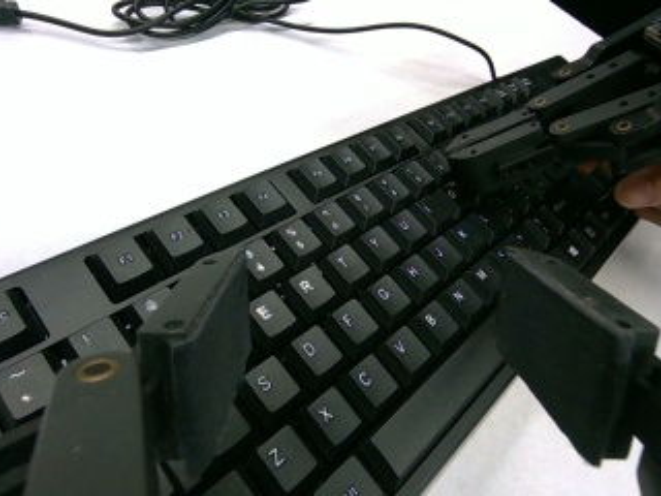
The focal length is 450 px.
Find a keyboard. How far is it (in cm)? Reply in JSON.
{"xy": [372, 242], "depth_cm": 18.2}
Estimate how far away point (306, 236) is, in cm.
17.3
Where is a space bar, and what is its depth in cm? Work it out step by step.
Position in the image: (407, 437)
Edge pixels: (420, 388), (454, 418)
Apparent size = sqrt((454 - 420)^2 + (418 - 388)^2) = 45 px
Real size ≈ 1.5 cm
Distance = focal length * real size / apparent size = 450 * 1.5 / 45 = 15.0 cm
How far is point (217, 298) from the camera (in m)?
0.082
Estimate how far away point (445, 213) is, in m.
0.207
